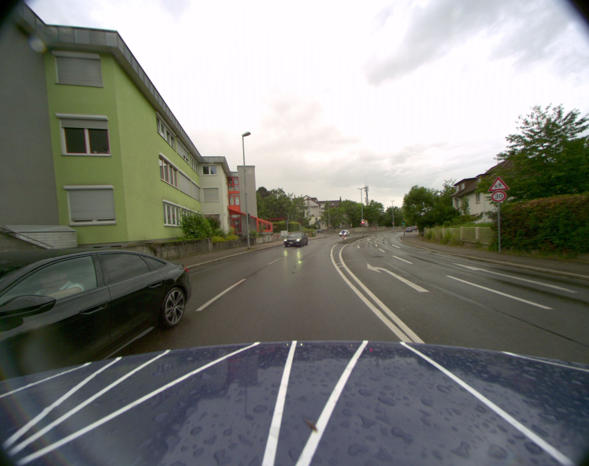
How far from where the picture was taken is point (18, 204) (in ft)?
26.3

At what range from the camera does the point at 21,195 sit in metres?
8.17

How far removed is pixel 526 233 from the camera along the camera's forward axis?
1020cm

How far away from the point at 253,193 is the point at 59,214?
80.9 ft

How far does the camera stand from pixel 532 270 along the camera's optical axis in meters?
7.66

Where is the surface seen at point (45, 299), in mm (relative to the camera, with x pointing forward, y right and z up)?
(2221, -2636, -704)

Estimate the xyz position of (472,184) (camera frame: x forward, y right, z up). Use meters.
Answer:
(33.00, 27.82, 7.51)

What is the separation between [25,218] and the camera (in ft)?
27.0

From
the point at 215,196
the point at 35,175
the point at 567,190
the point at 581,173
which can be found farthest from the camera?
the point at 215,196

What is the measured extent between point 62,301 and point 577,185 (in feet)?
71.6

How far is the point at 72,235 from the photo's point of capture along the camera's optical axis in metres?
9.22

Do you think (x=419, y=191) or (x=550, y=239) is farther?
(x=419, y=191)

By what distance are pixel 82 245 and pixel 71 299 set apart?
1045cm

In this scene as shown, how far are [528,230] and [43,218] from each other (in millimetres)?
21950

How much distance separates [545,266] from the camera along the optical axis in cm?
815

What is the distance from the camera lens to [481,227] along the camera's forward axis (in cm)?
1592

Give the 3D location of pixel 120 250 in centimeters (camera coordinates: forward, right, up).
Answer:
(962, -793, -81)

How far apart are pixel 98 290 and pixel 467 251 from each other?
17.8 meters

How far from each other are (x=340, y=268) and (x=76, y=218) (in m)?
12.5

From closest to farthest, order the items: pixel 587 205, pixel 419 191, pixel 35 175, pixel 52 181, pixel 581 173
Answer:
pixel 587 205 → pixel 35 175 → pixel 52 181 → pixel 581 173 → pixel 419 191

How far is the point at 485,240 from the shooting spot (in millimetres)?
13496

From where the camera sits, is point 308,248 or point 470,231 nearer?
point 470,231

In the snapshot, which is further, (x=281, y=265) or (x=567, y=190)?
(x=567, y=190)
